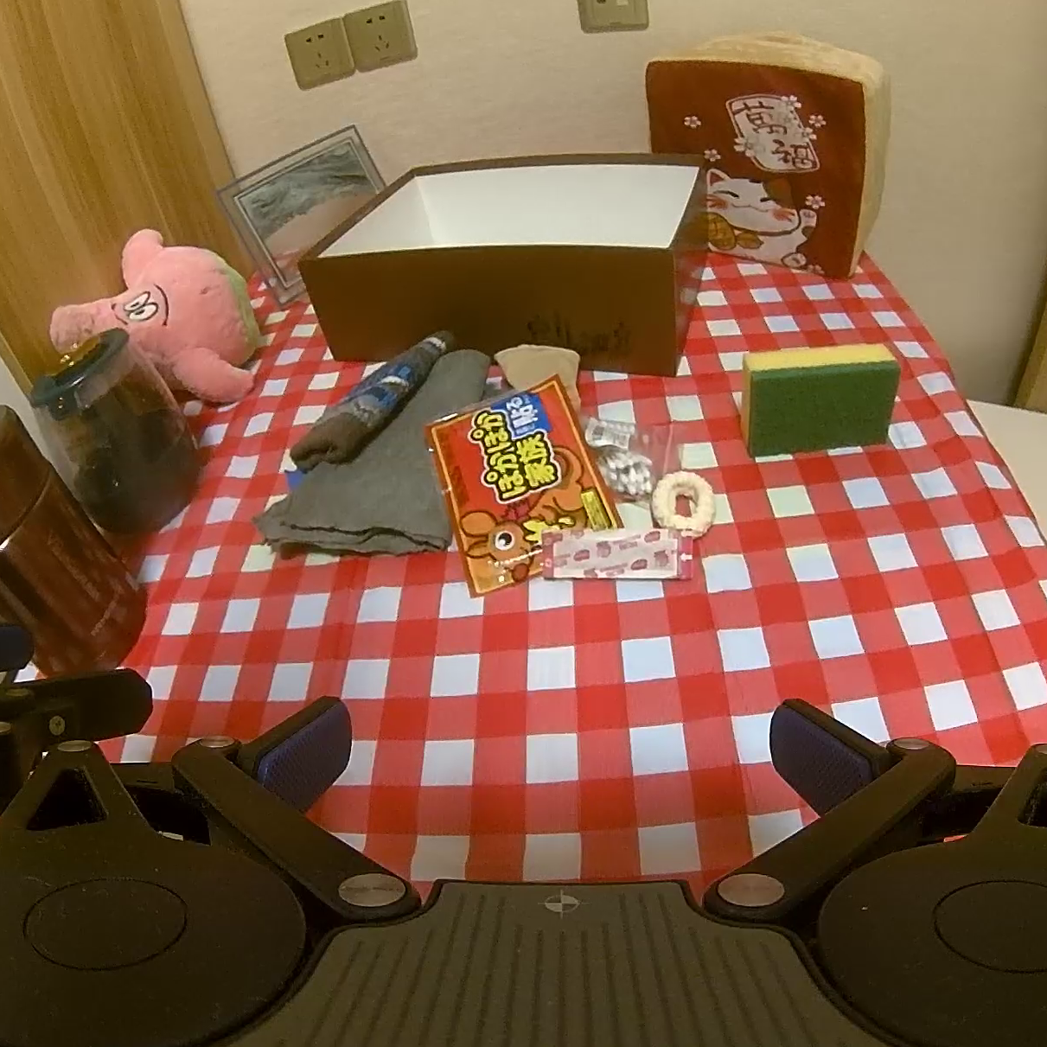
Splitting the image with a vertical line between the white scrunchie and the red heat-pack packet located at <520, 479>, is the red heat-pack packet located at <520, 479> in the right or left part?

left

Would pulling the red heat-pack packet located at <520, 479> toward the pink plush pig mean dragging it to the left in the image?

yes

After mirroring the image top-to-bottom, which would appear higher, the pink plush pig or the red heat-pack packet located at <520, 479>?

the red heat-pack packet

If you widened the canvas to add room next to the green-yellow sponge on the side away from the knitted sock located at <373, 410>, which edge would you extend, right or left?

right

